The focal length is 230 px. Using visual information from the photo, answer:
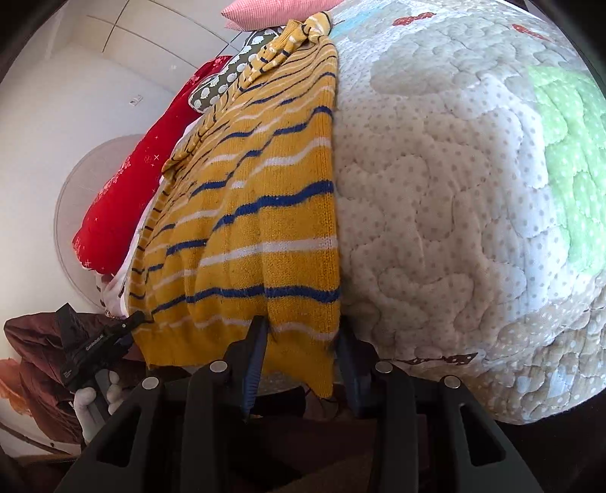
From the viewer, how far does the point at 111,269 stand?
2.355ft

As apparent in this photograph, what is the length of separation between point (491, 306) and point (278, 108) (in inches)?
6.47

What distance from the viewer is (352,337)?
3.66 inches

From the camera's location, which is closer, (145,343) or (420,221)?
(420,221)

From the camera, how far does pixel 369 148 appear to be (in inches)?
3.16

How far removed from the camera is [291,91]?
0.136m

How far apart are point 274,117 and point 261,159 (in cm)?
4.1

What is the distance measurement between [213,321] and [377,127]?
14.5 centimetres

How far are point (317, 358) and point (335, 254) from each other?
53 millimetres

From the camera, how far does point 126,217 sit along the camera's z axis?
728 millimetres

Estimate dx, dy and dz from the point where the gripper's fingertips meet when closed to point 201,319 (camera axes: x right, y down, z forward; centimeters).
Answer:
(-7.0, 0.5, 2.2)

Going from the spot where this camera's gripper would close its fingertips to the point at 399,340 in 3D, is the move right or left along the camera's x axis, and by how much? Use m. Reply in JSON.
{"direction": "right", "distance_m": 0.044}

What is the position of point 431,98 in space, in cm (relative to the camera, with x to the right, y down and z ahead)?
(5.2, -6.3, 6.3)

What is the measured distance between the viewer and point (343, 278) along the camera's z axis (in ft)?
0.304

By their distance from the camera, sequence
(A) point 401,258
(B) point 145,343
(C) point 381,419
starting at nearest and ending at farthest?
(C) point 381,419, (A) point 401,258, (B) point 145,343

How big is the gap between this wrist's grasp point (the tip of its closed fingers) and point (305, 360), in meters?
0.023

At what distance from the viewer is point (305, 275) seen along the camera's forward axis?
0.096 meters

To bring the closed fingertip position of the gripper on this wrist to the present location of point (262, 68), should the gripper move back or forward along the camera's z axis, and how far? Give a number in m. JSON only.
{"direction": "forward", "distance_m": 0.099}

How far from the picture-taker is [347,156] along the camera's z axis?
8.8cm

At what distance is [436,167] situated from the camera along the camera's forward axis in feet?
0.207

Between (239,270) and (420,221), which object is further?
(239,270)

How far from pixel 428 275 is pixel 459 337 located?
0.117 feet

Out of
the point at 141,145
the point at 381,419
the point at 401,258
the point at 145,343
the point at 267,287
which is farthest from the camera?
the point at 141,145

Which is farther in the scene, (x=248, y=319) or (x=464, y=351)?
(x=248, y=319)

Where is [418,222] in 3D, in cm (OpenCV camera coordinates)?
(4.1, -1.3, 7.2)

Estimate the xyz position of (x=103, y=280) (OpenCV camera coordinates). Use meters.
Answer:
(-0.829, 0.079, 0.734)

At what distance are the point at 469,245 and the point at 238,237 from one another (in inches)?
4.07
